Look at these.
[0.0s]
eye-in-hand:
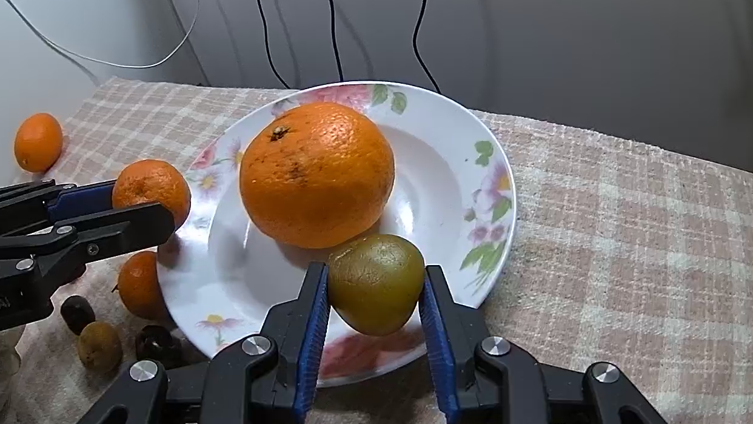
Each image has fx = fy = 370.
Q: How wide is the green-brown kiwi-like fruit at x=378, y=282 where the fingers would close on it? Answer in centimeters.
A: 2.9 cm
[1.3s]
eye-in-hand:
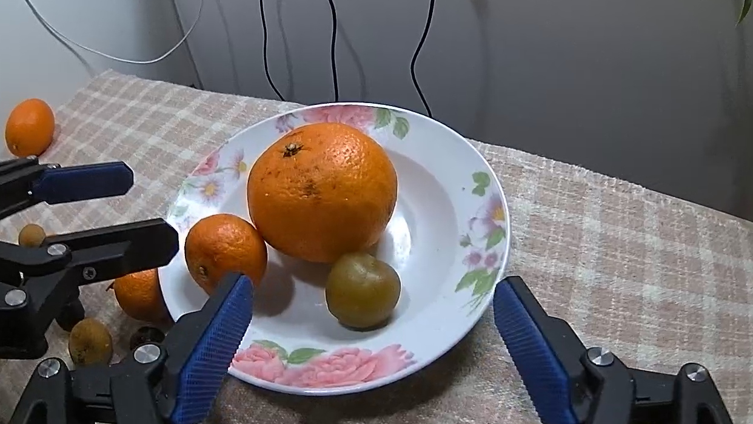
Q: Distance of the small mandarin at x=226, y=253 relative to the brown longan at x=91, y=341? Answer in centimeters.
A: 10.2 cm
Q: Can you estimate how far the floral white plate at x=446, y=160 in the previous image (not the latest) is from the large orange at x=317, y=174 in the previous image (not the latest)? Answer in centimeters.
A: 7.5 cm
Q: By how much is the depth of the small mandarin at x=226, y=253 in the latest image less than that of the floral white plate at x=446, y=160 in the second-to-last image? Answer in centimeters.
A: 4.4 cm
